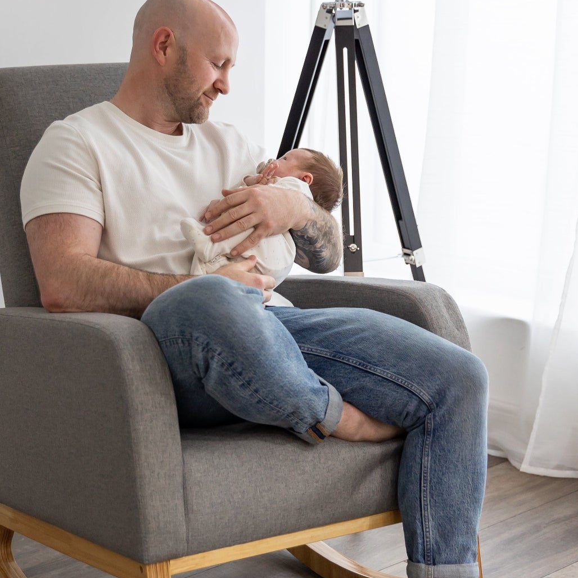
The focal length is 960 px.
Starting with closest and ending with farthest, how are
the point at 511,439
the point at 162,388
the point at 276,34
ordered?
the point at 162,388 → the point at 511,439 → the point at 276,34

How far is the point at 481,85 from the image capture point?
8.94 feet

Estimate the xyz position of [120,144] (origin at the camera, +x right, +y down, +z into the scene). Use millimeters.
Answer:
(-302, -260, 1726)

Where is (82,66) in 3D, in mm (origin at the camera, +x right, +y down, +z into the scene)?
(-424, -459, 1982)

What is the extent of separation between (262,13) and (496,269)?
1.01 meters

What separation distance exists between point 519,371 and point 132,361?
1.67 m

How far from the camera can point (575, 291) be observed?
244cm

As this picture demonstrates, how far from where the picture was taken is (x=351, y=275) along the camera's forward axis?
7.04 ft

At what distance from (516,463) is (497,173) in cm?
80

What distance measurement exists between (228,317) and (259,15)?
1715 mm

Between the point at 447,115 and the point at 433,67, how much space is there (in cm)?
14

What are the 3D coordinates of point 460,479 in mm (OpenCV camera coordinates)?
(264, 295, 1492)

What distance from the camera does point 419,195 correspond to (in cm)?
284

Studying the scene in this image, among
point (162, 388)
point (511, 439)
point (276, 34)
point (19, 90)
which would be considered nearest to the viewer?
point (162, 388)

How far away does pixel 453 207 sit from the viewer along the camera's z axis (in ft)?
9.10

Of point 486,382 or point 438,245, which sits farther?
point 438,245

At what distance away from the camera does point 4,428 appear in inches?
62.0

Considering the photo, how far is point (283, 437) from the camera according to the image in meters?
1.46

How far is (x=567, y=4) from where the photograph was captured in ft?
8.10

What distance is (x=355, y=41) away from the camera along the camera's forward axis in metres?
2.40

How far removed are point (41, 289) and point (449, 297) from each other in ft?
2.39

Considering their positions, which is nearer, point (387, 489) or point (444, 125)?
point (387, 489)

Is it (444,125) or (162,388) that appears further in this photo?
(444,125)
